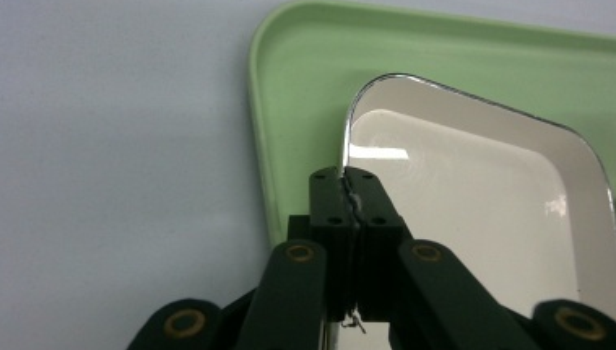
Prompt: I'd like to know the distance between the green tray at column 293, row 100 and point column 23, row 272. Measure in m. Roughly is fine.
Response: Approx. 0.10 m

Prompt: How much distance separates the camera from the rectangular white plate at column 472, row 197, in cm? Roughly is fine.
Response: Approx. 16 cm

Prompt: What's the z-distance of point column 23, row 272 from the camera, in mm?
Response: Approx. 99 mm

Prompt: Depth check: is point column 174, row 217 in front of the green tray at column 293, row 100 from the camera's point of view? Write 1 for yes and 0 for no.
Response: 1

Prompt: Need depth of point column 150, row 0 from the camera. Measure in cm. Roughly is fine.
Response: Approx. 13 cm

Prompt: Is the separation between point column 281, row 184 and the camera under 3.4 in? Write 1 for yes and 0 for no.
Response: 0

